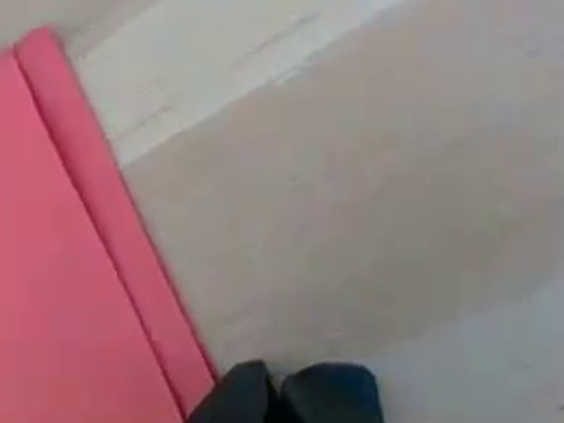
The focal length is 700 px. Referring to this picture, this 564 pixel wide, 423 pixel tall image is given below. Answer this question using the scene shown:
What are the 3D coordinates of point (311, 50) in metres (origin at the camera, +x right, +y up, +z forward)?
(0.004, 0.021, 0.099)

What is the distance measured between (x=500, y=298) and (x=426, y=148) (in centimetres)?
2.1

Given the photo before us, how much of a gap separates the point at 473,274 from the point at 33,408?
71 mm

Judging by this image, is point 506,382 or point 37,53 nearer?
point 506,382

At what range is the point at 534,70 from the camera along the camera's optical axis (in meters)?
0.09

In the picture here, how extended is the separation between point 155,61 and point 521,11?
49mm

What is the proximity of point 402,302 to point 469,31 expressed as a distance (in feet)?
0.12

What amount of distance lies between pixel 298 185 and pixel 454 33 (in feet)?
0.09

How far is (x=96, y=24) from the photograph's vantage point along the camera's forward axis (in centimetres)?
10.6

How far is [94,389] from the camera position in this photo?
0.350 feet

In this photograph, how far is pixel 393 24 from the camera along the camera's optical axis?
97 millimetres

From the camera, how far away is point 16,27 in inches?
4.29

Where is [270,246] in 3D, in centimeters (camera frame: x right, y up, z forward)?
(-0.2, -0.5, 9.9)

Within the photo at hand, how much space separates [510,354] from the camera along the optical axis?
91 mm

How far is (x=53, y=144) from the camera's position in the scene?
11.0cm

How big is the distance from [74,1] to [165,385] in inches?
2.35

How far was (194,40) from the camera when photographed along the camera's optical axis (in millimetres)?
102

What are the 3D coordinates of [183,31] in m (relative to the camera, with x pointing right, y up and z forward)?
(-0.014, 0.026, 0.103)

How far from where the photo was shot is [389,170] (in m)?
0.10
